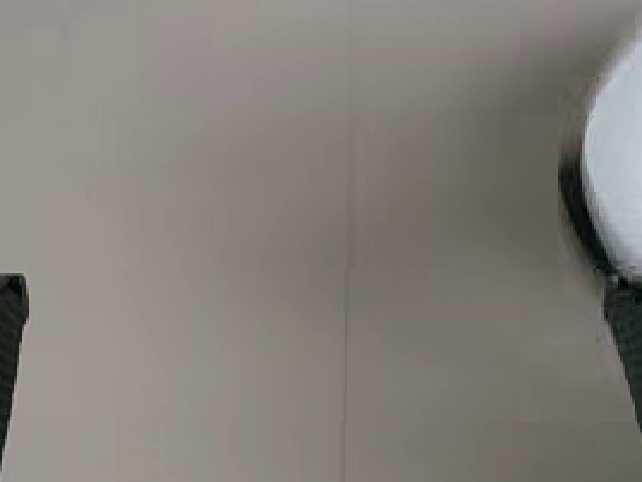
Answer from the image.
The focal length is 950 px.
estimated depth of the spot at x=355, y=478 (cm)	35.3
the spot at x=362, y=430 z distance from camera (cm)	35.7
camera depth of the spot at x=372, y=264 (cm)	37.3
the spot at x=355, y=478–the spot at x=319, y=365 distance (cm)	4.6
